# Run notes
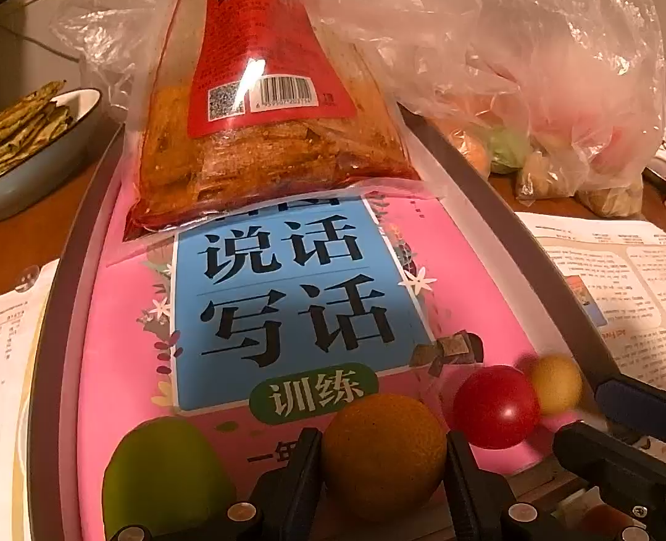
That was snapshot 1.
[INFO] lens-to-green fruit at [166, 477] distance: 8.5 cm.
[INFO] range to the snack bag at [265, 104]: 19.3 cm.
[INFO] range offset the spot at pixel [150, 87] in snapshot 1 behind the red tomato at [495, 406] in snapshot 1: 10.2 cm.
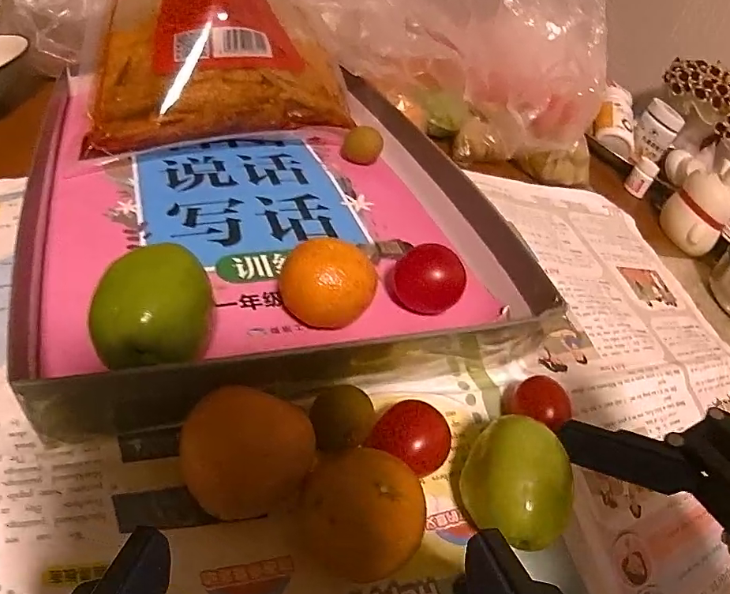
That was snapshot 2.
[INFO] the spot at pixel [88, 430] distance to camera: 14.3 cm.
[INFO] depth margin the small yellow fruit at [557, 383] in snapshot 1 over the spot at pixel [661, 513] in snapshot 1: 7.2 cm.
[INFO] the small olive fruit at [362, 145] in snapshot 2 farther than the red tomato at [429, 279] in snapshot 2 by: 9.5 cm.
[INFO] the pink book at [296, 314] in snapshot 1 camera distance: 17.0 cm.
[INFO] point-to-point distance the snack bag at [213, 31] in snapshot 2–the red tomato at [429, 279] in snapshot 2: 20.3 cm.
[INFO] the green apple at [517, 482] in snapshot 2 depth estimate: 14.9 cm.
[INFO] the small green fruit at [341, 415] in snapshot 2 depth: 16.6 cm.
